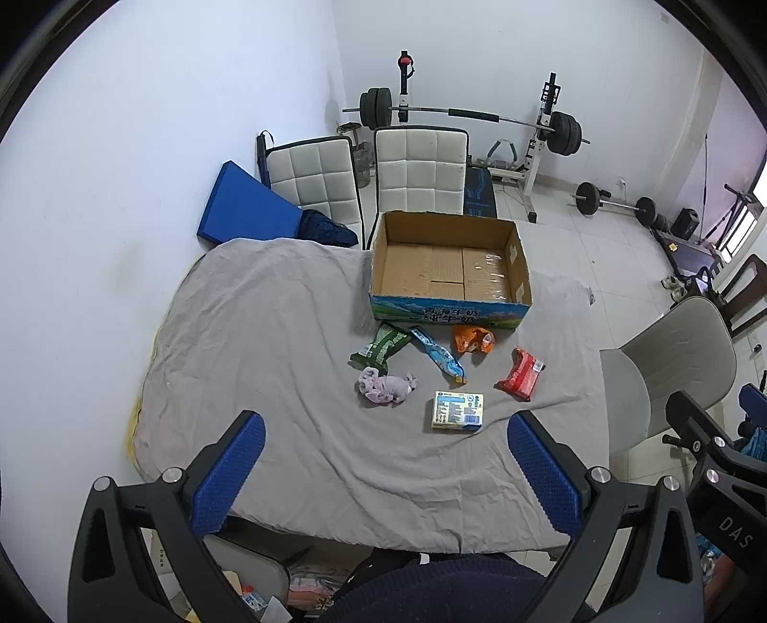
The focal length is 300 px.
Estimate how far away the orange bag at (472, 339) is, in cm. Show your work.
True size ≈ 8.0 cm
Edges: (454, 339), (494, 339)
Size in pixels = 494 - 454 = 40 px
Depth = focal length * true size / size in pixels = 300 * 8.0 / 40 = 60.0 cm
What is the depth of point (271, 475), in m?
0.45
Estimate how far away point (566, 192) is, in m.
2.05
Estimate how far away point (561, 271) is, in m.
1.57
